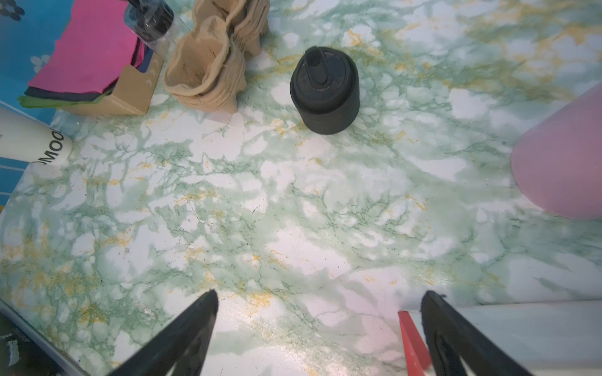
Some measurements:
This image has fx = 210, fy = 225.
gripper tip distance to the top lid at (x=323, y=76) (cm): 23
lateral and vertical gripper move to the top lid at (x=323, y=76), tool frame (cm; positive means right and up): [1, 8]
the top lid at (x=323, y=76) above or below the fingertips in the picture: above
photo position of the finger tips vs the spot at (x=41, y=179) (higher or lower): lower
